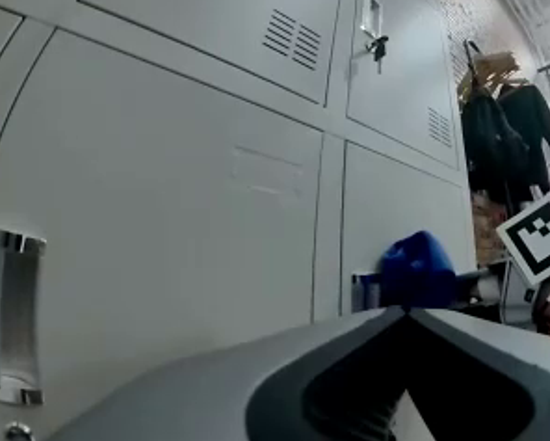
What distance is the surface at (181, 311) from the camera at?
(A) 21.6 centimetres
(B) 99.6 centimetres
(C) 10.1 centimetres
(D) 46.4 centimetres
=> (A) 21.6 centimetres
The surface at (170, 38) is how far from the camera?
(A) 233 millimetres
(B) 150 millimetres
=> (A) 233 millimetres
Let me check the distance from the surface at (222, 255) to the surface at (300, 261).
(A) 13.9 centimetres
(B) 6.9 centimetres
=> (B) 6.9 centimetres
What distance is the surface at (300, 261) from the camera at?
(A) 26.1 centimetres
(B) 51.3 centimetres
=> (A) 26.1 centimetres
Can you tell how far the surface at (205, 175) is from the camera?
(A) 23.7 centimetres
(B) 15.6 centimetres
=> (A) 23.7 centimetres
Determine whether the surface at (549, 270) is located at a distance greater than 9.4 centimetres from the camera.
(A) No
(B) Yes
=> (B) Yes
